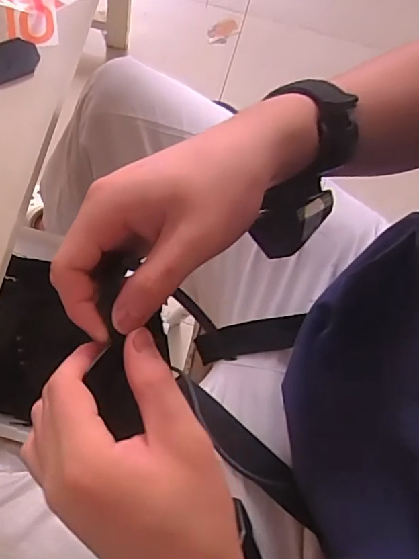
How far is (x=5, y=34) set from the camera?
2.213ft

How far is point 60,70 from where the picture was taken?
0.69m

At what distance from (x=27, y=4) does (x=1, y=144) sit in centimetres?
22.0

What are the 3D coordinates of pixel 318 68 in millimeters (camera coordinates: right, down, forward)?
(261, -555, 1403)

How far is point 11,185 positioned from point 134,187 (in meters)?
0.47

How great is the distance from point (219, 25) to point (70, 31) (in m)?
0.62

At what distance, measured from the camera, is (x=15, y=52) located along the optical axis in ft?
2.17

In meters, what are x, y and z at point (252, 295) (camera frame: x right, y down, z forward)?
(0.034, 0.015, 0.500)

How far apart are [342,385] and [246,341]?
11.3 centimetres

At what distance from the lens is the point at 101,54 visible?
3.772 feet

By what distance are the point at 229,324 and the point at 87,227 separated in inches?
11.53

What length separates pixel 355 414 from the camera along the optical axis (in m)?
0.40

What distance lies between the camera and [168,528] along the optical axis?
21.2 centimetres

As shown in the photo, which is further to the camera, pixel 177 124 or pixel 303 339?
pixel 177 124

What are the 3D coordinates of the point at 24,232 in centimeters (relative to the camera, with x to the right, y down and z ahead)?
(-30.5, -7.8, 76.1)

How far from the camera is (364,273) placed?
0.45 m

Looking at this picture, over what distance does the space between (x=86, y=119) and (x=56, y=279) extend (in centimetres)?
40.1

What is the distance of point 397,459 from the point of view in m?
0.36

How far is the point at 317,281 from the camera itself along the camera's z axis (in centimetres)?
50.4
